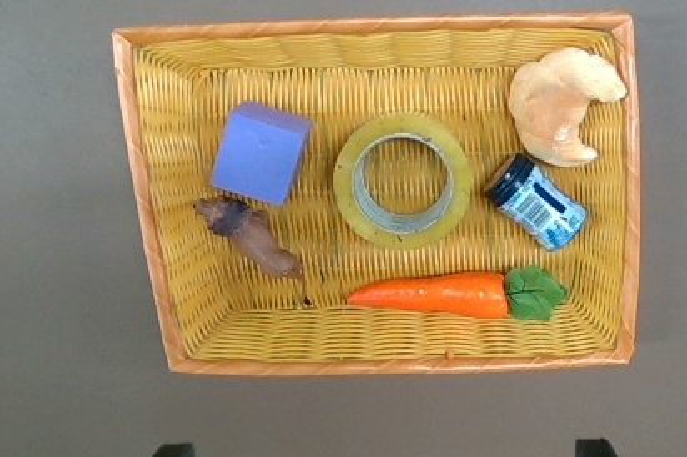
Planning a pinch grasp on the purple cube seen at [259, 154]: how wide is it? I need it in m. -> 0.062
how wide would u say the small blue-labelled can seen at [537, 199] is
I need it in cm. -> 4.1
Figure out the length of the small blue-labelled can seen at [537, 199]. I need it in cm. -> 7.9
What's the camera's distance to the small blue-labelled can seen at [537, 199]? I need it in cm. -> 52.6
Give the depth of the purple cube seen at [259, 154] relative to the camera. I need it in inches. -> 19.7
